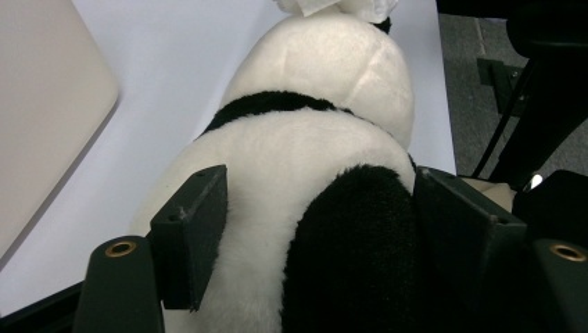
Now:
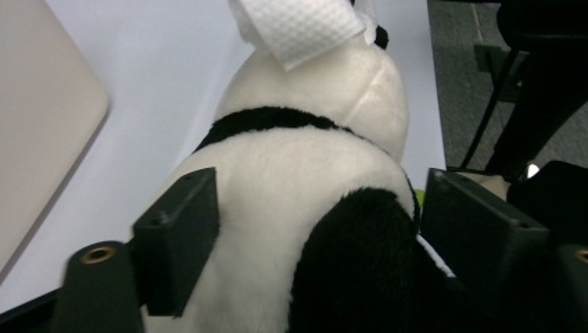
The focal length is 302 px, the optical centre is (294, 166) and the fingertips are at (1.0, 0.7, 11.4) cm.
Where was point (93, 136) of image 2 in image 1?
[101, 127]
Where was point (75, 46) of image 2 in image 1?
[92, 35]
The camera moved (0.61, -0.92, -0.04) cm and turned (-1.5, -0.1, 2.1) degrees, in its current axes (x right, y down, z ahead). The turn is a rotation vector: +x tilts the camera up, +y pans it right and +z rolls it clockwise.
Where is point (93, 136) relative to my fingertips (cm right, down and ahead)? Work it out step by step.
Match in image 1: (101, 127)
Lens distortion: small
Without the rotation = (101, 127) rotated by (1.5, 0.1, -2.1) degrees = (100, 126)
Disparity in y = 126 - 136 = -10 px
Pixels from centre = 126 - 166 = -40 px
Depth = (focal length × move down - pixels from centre × move ahead) / disparity = (302 × (-0.92) - (-40) × (-0.04)) / (-10) = (-277.84 - 1.6) / (-10) = -279.44 / (-10) = 27.9 cm
Right of the camera ≈ -18.7 cm
Down from the camera ≈ -2.8 cm
Offset = (right, down, depth) - fingertips = (-18.7, -2.8, 27.9) - (1.0, 0.7, 11.4) = (-19.7, -3.5, 16.5) cm
Would closing now pinch that exact spot? no
